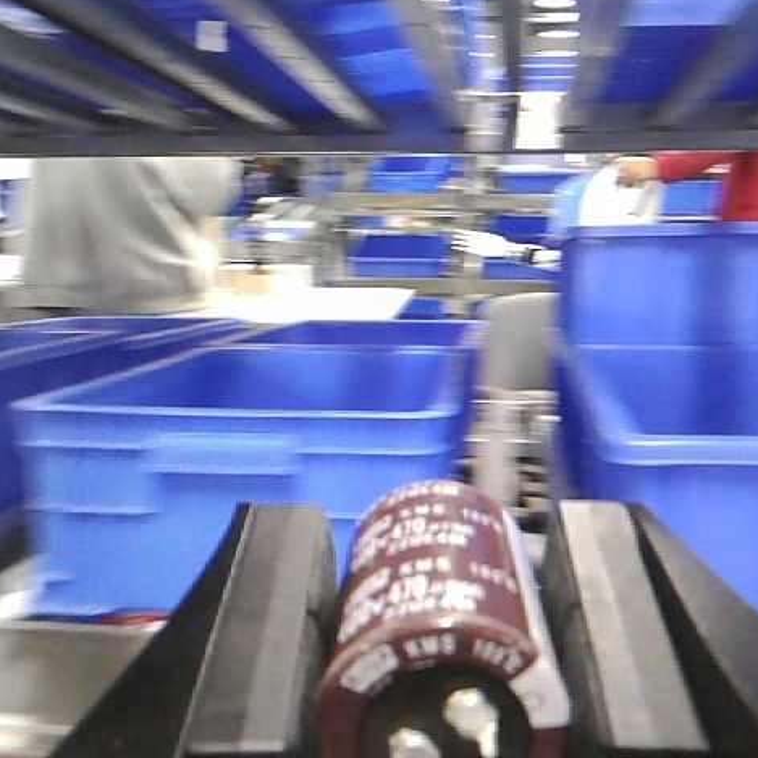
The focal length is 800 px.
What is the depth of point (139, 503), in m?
0.580
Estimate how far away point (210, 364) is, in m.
0.921
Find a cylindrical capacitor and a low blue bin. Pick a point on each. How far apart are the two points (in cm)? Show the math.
Cylindrical capacitor: at (443, 665), depth ≈ 9.1 cm
Low blue bin: at (687, 282), depth ≈ 91.2 cm
Offset across the image ≈ 30.6 cm
Depth offset = 91.2 − 9.1 = 82.1 cm
Distance = √(offset across the image² + depth offset²) = √(30.6² + 82.1²) = 87.6 cm
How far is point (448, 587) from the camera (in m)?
0.098
